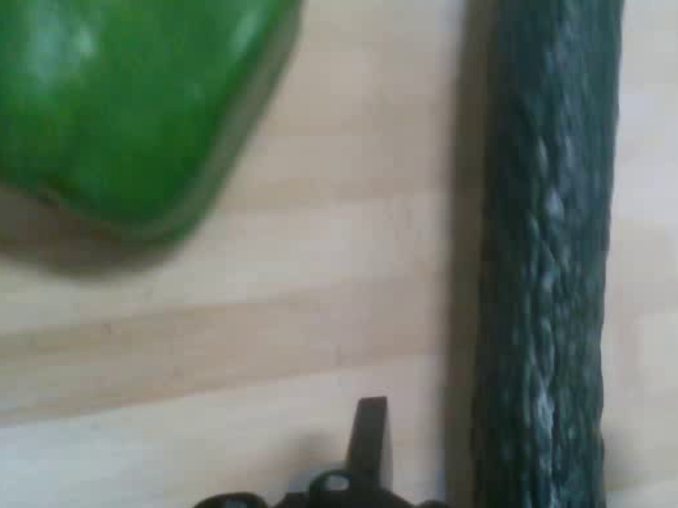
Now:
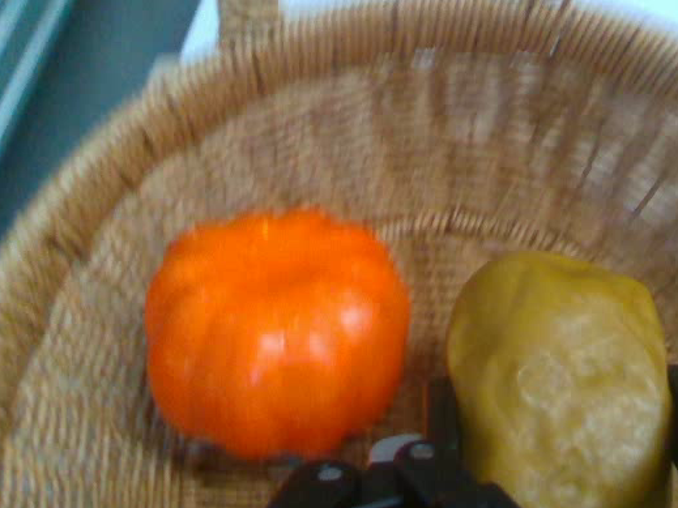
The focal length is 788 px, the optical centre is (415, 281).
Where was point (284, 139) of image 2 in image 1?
out of view
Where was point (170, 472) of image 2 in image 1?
out of view
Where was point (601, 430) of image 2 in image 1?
out of view
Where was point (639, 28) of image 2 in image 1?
out of view
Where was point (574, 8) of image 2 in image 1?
out of view
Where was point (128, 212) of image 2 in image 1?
out of view
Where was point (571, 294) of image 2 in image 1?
out of view
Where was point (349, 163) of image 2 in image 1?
out of view
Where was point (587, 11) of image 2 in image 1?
out of view
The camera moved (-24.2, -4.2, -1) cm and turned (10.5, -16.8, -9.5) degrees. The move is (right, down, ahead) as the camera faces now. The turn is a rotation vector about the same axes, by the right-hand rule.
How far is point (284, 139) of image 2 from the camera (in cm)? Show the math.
Same point in image 1: out of view, so can't triangulate
Depth by eye ≈ 27.0 cm
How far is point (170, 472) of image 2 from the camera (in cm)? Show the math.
Same point in image 1: out of view, so can't triangulate
Depth by eye ≈ 26.2 cm
